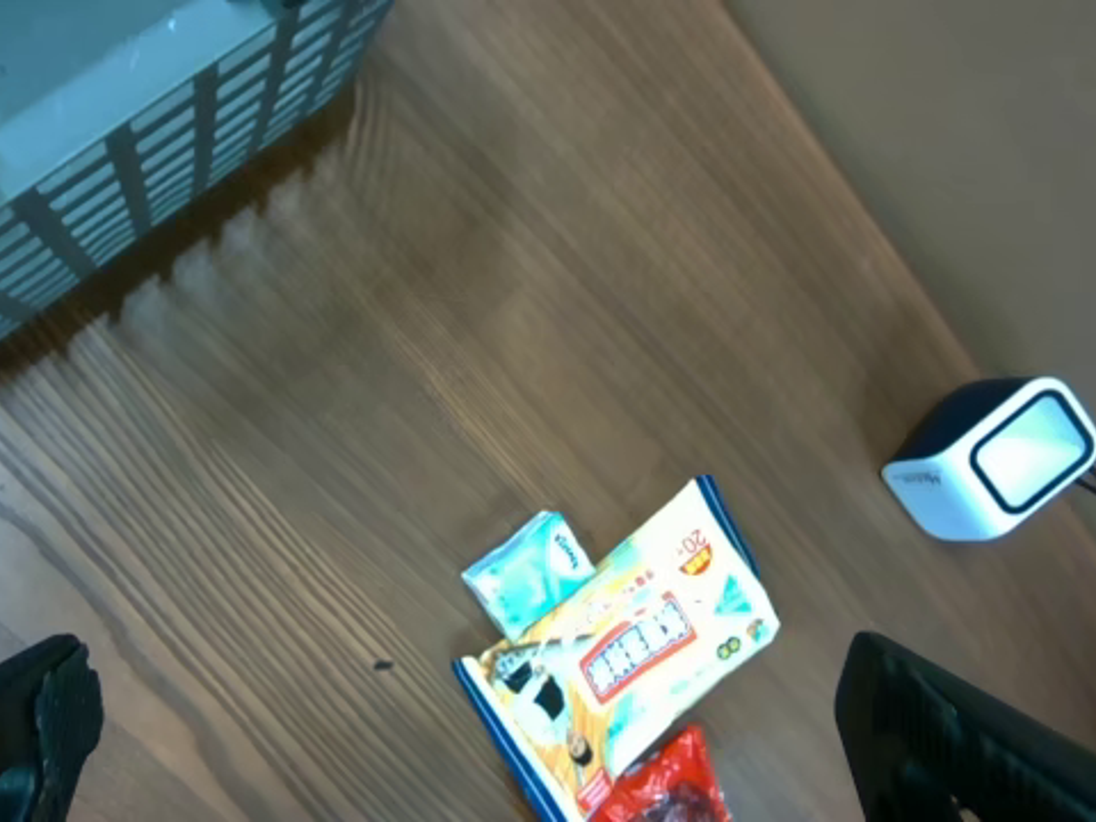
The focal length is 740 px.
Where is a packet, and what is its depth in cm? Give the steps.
Position in the image: (583, 688)
Opposite edges: (502, 754), (752, 562)
Span in pixels = sqrt((752 - 502)^2 + (754 - 562)^2) = 315 px
Actual span ≈ 21.6 cm
Depth = focal length * actual span / span in pixels = 740 * 21.6 / 315 = 50.7 cm
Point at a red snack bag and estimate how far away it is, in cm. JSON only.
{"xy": [679, 775], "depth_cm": 51.5}
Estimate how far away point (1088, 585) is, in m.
0.666
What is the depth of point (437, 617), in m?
0.488
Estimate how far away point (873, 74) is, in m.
0.541
